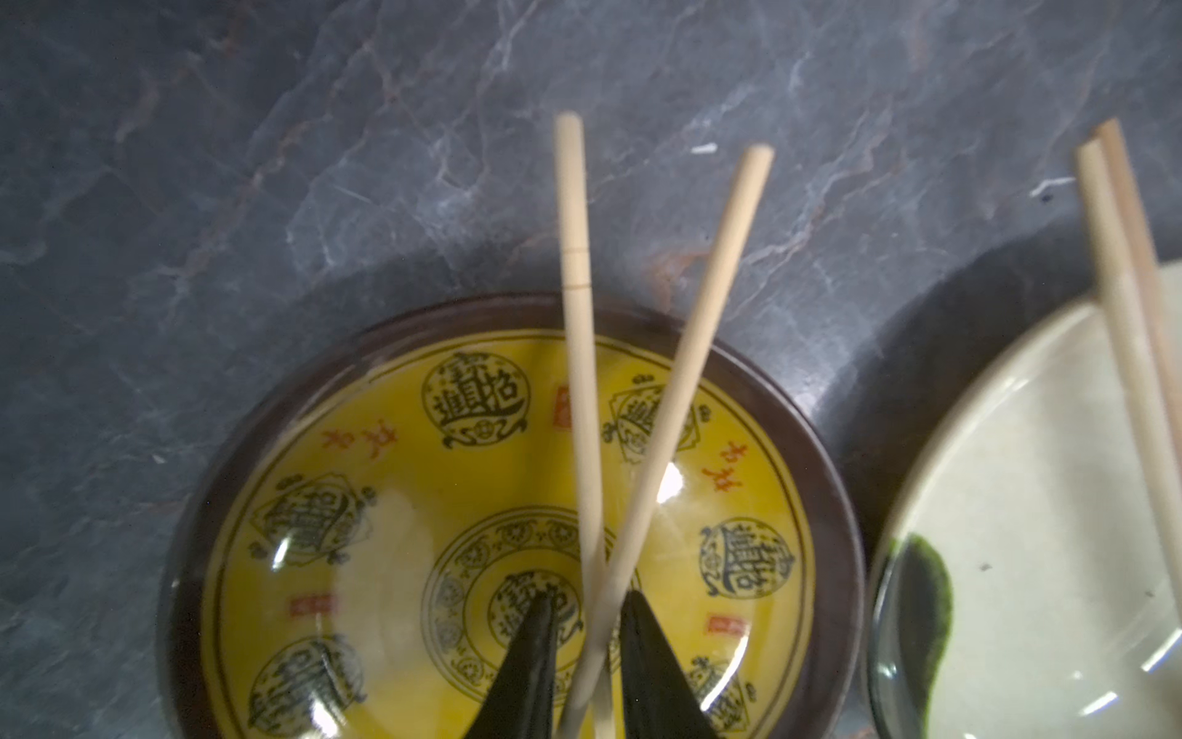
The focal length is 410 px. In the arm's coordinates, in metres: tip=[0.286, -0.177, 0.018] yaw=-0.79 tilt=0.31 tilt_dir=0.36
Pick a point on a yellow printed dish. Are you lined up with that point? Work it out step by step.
Yellow printed dish: at (385, 487)
Where the gripper would land: (587, 608)
Offset right in the picture: about -0.044 m
Offset up in the picture: about 0.027 m
Picture right, in the arm's axes = (cos(yaw), sin(yaw)) = (cos(-0.79), sin(-0.79)) = (0.704, -0.710)
Picture up, in the arm's axes = (-sin(yaw), cos(yaw)) = (0.710, 0.704)
Move = offset right * picture right + offset up * picture up = -0.044 * (0.704, -0.710) + 0.027 * (0.710, 0.704) = (-0.012, 0.050) m
New position = tip + move = (0.286, -0.177) + (-0.012, 0.050) = (0.274, -0.127) m
Length of the move = sqrt((-0.012)^2 + 0.050^2) = 0.051 m
Lined up (within 0.02 m)? 0.051 >= 0.02, so no
